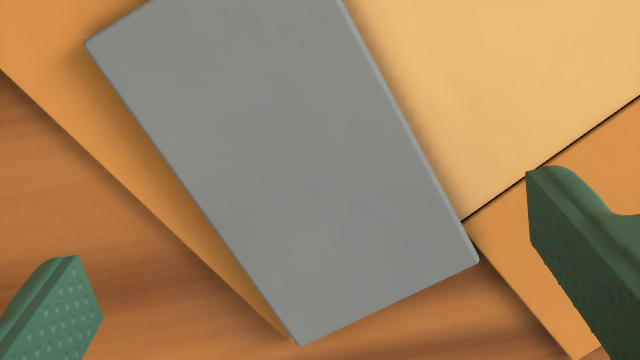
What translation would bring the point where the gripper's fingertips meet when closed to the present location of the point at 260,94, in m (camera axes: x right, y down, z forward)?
(-0.016, -0.045, 0.050)

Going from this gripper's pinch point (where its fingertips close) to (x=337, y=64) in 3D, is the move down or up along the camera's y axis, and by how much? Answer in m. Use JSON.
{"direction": "up", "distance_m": 0.055}

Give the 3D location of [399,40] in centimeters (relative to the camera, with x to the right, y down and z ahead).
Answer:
(2.7, -4.7, 20.4)

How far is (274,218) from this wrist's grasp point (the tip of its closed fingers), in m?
0.069

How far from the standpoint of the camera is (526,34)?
204mm

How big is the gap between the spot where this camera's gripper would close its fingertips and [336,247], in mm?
73

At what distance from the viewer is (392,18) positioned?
0.202 m

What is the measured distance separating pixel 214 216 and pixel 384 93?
0.075 meters

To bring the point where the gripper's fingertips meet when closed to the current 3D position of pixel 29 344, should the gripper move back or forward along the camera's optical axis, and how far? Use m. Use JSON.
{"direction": "back", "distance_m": 0.028}

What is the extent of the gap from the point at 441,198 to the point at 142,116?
108 mm

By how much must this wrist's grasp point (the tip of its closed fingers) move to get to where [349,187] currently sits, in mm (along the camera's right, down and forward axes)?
(14, -14, 63)

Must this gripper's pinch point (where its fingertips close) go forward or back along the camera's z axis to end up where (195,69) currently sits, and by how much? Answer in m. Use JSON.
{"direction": "forward", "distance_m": 0.046}

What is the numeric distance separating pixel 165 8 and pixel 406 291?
0.437 ft

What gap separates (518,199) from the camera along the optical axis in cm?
22.6

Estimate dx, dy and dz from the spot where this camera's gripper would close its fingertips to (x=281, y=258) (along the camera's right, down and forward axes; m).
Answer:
(-0.010, 0.012, 0.074)

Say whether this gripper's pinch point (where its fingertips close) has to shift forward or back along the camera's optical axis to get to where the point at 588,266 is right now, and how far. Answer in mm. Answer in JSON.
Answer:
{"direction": "back", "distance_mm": 41}

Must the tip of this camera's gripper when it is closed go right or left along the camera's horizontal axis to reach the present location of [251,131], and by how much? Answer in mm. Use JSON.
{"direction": "left", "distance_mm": 19}

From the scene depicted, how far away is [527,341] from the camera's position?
0.257 metres

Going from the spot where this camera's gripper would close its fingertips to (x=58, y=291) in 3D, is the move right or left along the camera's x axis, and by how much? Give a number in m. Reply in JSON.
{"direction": "left", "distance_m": 0.056}

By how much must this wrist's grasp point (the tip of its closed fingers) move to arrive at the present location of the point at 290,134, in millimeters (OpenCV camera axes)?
(-6, -33, 55)
